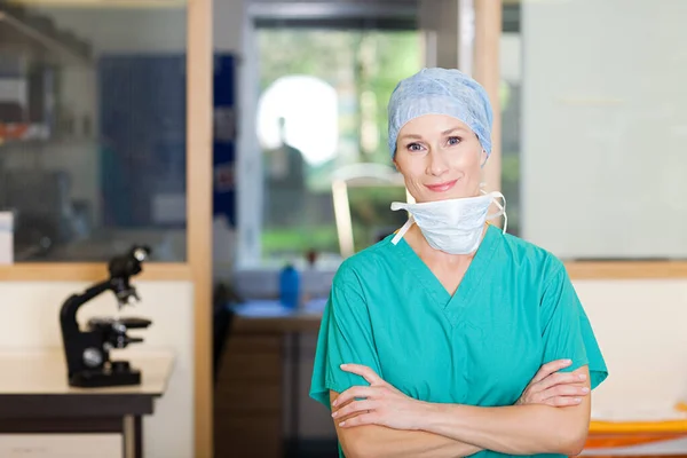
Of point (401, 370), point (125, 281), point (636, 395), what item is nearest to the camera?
point (401, 370)

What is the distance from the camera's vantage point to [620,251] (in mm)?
3307

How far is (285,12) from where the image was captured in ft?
17.0

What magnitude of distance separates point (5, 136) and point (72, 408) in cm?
106

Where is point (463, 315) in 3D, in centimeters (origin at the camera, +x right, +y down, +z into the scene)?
(22, 16, 178)

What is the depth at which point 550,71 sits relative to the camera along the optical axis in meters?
3.29

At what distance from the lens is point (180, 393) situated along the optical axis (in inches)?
125

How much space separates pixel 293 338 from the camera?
16.0ft

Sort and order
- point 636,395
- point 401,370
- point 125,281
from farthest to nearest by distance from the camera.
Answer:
point 636,395
point 125,281
point 401,370

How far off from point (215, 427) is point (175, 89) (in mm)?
1801

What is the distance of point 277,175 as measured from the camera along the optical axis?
5273mm

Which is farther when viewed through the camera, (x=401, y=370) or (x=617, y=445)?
(x=617, y=445)

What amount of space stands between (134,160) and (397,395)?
175 cm

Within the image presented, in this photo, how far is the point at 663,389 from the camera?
128 inches

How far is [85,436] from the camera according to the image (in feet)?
8.60

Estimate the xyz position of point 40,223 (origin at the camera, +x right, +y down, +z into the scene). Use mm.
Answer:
(-1006, -17, 3172)

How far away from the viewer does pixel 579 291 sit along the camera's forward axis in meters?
3.24

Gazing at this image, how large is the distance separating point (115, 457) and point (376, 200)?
2.83m

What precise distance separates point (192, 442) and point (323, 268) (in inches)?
80.0

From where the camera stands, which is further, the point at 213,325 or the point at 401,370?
the point at 213,325

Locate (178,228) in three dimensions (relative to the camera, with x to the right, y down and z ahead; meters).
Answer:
(-0.55, 0.00, 3.19)

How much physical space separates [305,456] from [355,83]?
6.66 feet

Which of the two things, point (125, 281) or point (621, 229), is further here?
point (621, 229)
